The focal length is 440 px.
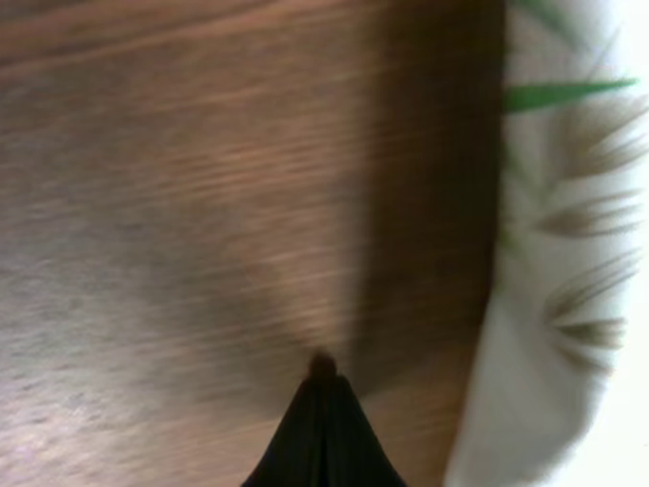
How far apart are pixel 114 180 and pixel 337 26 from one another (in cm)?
4.6

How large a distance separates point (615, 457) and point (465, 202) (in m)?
0.08

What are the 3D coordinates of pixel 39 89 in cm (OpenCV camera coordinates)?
(-4.6, -2.5, 7.0)

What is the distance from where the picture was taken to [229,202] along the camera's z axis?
8.0 centimetres

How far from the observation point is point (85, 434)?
0.10 meters

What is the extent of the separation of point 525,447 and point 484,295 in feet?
0.14

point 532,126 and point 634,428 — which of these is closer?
point 532,126

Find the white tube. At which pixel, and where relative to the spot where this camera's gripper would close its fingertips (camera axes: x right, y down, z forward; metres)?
[617,271], offset (0.057, -0.029, -0.010)

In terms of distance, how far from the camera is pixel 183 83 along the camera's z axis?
0.234ft

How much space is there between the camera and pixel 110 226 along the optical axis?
8.0cm

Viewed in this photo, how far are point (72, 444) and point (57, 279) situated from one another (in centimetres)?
4.4

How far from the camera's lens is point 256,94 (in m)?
0.07

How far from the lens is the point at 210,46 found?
0.07m

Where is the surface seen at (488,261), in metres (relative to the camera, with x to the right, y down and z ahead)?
(0.034, 0.004, 0.089)

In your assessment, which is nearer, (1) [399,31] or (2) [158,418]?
(1) [399,31]

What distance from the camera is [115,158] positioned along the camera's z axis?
0.07m

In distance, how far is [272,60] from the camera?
71mm
